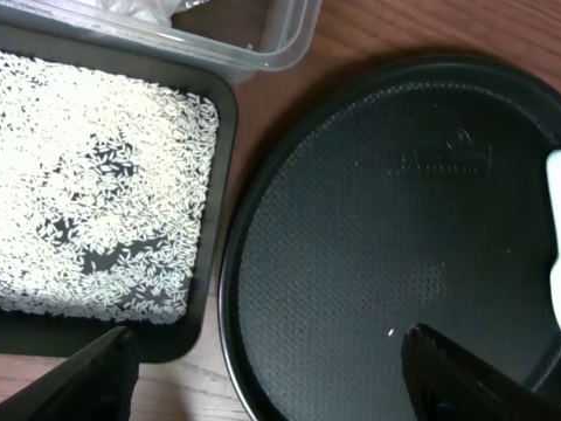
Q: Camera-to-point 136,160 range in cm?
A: approximately 26 centimeters
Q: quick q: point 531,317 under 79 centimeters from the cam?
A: yep
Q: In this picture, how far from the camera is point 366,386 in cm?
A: approximately 32 centimeters
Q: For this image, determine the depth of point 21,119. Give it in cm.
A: approximately 24 centimeters
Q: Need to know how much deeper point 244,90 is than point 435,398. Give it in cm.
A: approximately 19 centimeters
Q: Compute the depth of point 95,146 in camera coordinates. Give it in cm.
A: approximately 25 centimeters
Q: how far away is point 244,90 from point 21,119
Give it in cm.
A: approximately 15 centimeters
